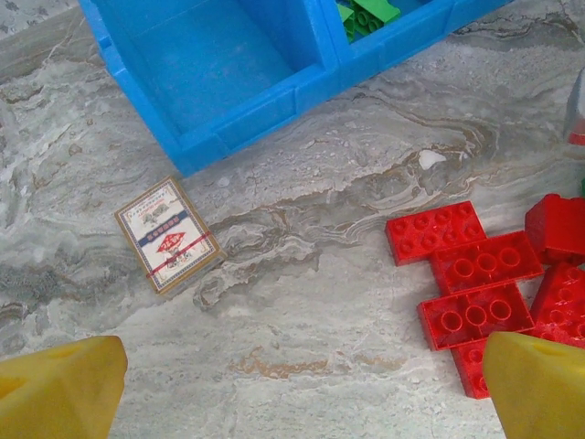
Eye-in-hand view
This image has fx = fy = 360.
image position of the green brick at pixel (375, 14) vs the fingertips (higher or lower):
Higher
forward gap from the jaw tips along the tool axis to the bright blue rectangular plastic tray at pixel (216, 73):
32.9 cm
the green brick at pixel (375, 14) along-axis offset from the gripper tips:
30.8 cm
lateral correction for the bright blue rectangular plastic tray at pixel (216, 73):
Left 8.9 cm
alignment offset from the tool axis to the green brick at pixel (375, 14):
Right 6.7 cm, then up 10.1 cm
